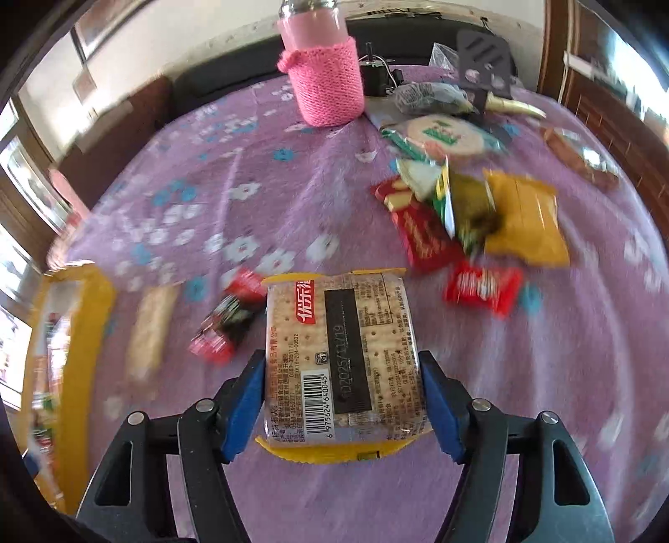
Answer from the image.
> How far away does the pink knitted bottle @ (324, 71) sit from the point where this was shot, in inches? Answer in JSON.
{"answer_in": 7.4}
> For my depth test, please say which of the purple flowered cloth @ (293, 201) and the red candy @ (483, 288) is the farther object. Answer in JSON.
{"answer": "purple flowered cloth"}
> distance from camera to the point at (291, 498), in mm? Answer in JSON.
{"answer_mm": 97}
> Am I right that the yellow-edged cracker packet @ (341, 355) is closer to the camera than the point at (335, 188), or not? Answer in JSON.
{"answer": true}
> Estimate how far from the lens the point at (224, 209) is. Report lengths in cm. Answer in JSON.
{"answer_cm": 19.9}
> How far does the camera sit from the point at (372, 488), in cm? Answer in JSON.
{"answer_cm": 9.6}
